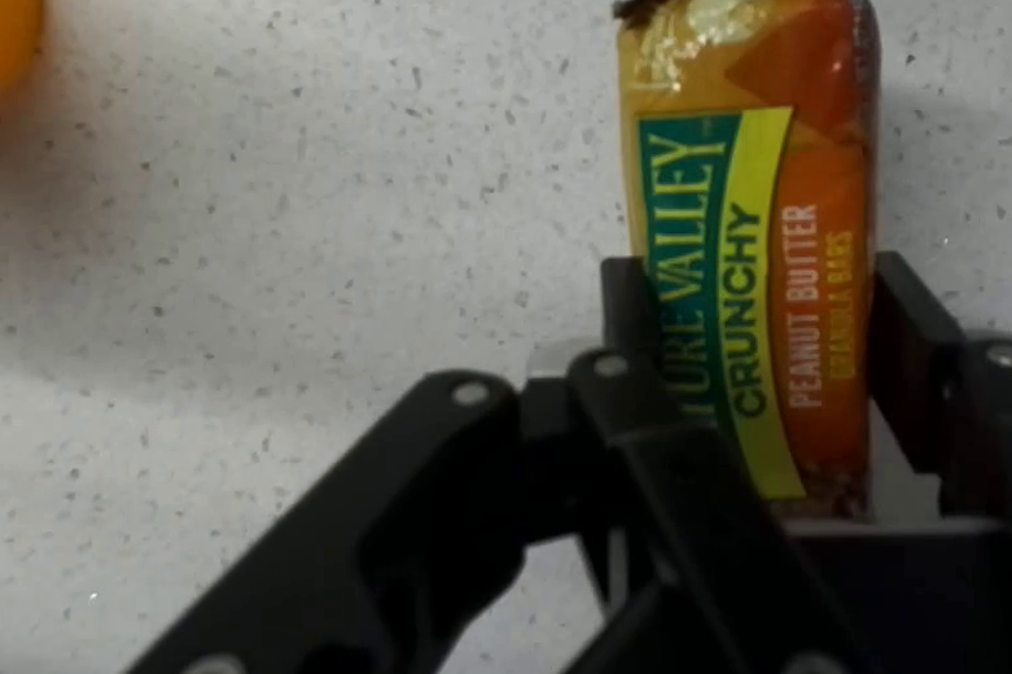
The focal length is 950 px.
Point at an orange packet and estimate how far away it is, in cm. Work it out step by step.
Position in the image: (740, 147)
Endpoints: (630, 232), (874, 232)
Span in pixels = 874 - 630 = 244 px
True span ≈ 3.8 cm
Depth = focal length * true span / span in pixels = 950 * 3.8 / 244 = 14.8 cm
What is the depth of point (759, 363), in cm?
15.3
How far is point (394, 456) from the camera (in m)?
0.11
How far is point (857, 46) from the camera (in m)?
0.14
